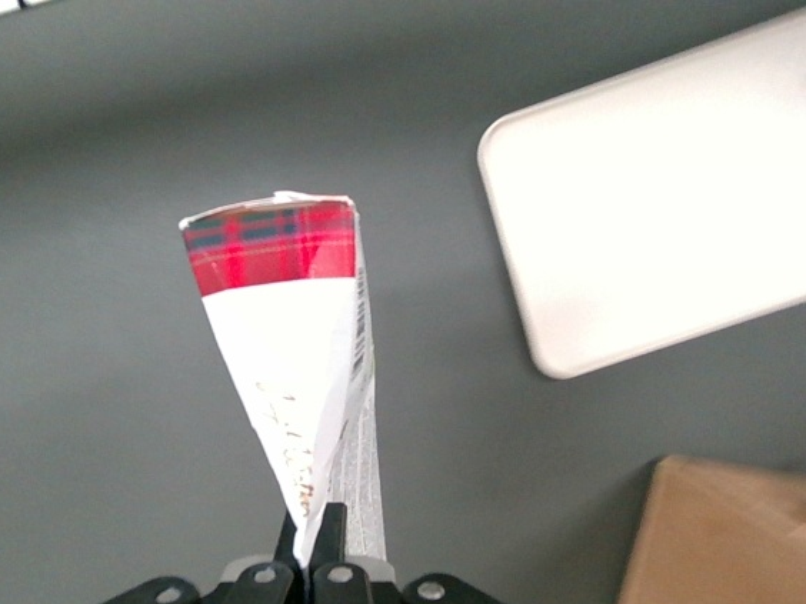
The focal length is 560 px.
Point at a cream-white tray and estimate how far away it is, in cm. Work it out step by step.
Position in the image: (663, 186)
Opposite edges: (632, 71), (716, 330)
Apparent span = sqrt((716 - 632)**2 + (330 - 71)**2) = 272 px
Real span ~ 27.2 cm
Depth = focal length * real span / apparent span = 560 * 27.2 / 272 = 56.0 cm
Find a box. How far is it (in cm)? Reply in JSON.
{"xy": [285, 314], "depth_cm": 14.3}
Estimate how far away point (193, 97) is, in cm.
52.2
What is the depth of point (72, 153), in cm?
52.8
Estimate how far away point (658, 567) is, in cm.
56.0
